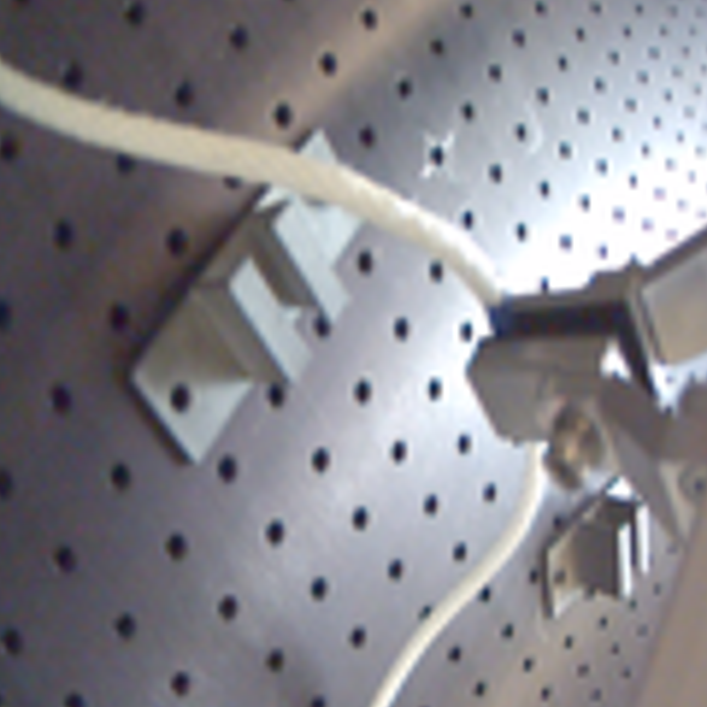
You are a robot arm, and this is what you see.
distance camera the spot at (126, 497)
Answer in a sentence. The distance from the camera to the spot at (126, 497) is 17.8 cm.
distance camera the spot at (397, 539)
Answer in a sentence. The distance from the camera to the spot at (397, 539) is 24.0 cm.
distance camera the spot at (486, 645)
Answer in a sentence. The distance from the camera to the spot at (486, 645) is 27.3 cm.
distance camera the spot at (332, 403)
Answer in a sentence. The distance from the camera to the spot at (332, 403) is 22.1 cm.
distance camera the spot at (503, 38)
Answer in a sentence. The distance from the camera to the spot at (503, 38) is 27.2 cm.
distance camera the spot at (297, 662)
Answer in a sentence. The distance from the camera to the spot at (297, 662) is 21.4 cm.
